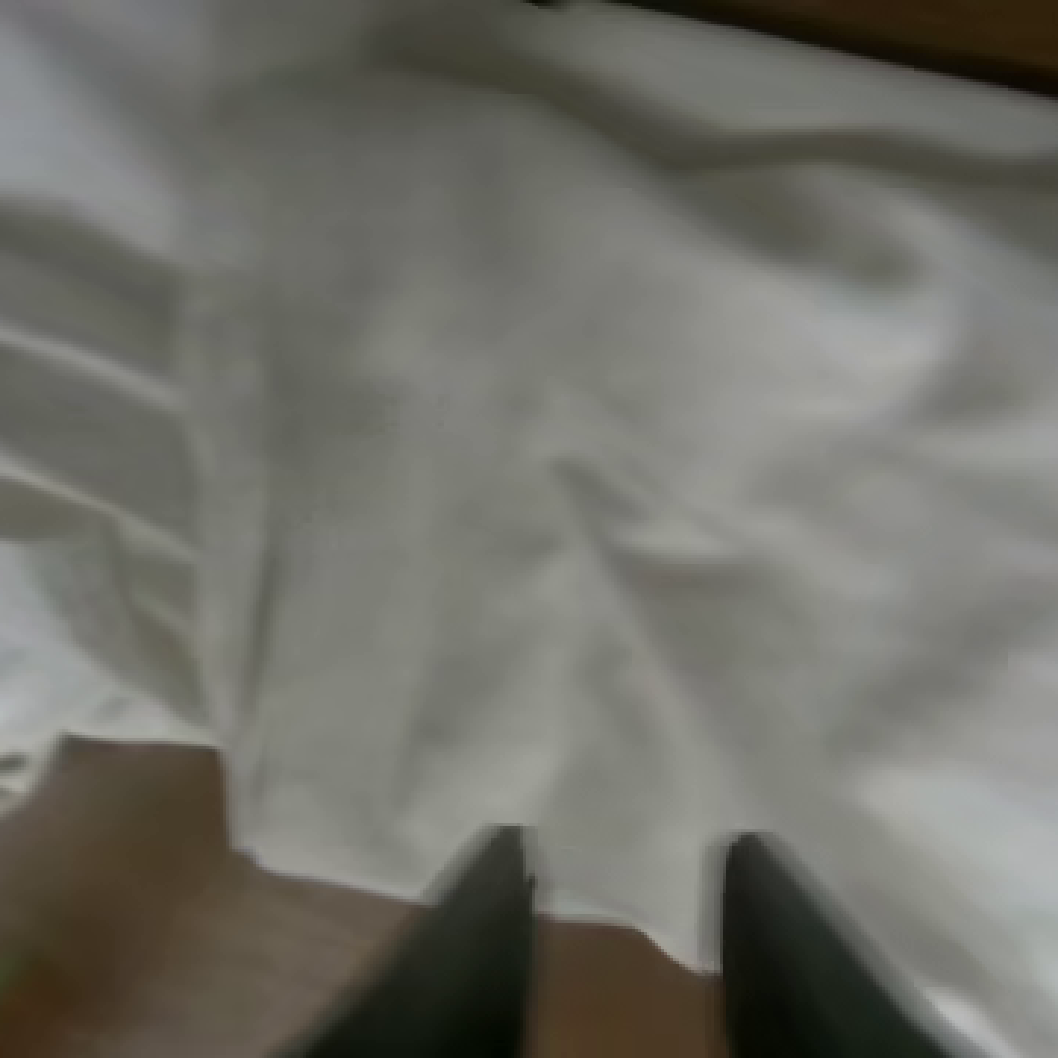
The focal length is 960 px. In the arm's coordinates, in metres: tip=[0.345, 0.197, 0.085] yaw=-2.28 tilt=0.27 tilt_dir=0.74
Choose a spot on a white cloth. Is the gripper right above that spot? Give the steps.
White cloth: at (889, 504)
Where the gripper would land: (734, 594)
Offset right in the picture ~ 0.022 m
Offset up in the picture ~ 0.017 m
Picture right, in the arm's axes = (cos(yaw), sin(yaw)) = (cos(-2.28), sin(-2.28)) = (-0.651, -0.759)
Picture up, in the arm's axes = (-sin(yaw), cos(yaw)) = (0.759, -0.651)
Move = offset right * picture right + offset up * picture up = 0.022 * (-0.651, -0.759) + 0.017 * (0.759, -0.651) = (-0.001, -0.028) m
Goal = tip + move = (0.345, 0.197) + (-0.001, -0.028) = (0.344, 0.169) m
Length of the move = sqrt((-0.001)**2 + (-0.028)**2) = 0.028 m
Lined up (within 0.02 m)? 0.028 >= 0.02, so no
